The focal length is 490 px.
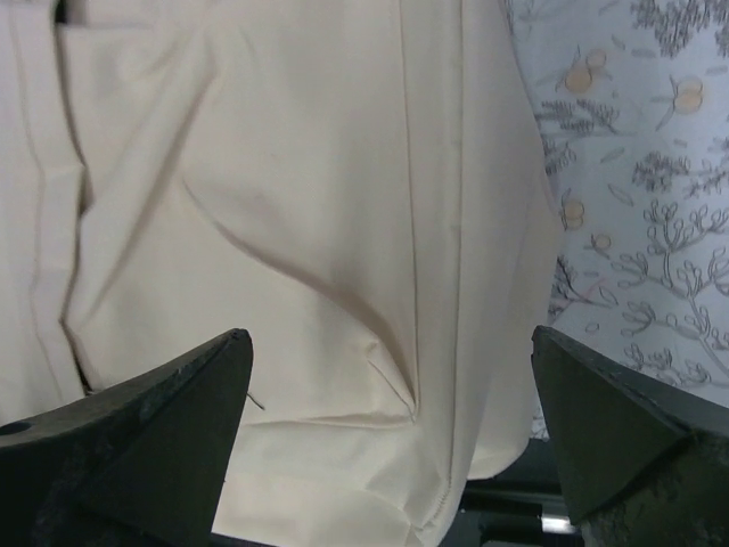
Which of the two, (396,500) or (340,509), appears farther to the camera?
(340,509)

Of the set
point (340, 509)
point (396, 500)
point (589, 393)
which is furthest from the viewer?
point (340, 509)

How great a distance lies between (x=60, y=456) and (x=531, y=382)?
0.206 m

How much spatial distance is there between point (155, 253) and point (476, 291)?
0.469ft

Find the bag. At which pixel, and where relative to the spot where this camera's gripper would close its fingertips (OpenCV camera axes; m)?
[283, 205], offset (-0.042, -0.049, 0.063)

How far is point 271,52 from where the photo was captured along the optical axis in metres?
0.202

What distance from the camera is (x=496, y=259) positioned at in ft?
0.624

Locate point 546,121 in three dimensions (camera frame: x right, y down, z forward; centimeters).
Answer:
(8.6, -7.2, 22.8)

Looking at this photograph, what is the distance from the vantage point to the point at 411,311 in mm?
201

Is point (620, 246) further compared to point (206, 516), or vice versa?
point (620, 246)

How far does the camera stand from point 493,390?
0.723ft

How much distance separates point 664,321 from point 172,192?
23.0 cm

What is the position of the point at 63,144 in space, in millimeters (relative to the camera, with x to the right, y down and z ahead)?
(-131, -56, 221)

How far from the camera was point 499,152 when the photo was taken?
0.187 meters

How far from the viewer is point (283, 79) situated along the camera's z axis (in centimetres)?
20.3

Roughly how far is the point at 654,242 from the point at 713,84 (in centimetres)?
7.1

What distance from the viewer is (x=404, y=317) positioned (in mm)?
202

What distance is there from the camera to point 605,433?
0.313 feet

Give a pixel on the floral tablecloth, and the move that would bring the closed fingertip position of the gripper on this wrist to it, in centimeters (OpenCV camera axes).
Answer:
[703, 228], offset (14.3, -4.0, 6.0)
